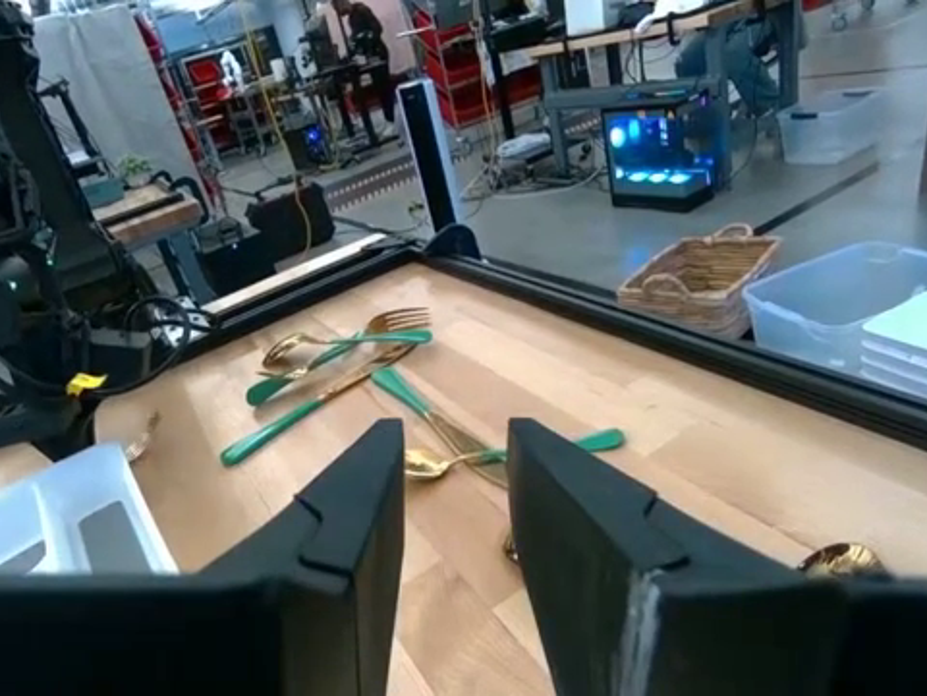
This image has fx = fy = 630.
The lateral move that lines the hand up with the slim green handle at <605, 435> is 12.7 cm right.
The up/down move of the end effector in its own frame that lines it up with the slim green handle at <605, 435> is 14.9 cm down.
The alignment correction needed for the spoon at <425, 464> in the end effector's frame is 0.7 cm right and 17.4 cm down.
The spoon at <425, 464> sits 33.6 cm from the gripper's fingertips.
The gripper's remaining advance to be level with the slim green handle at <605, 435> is 28.2 cm.
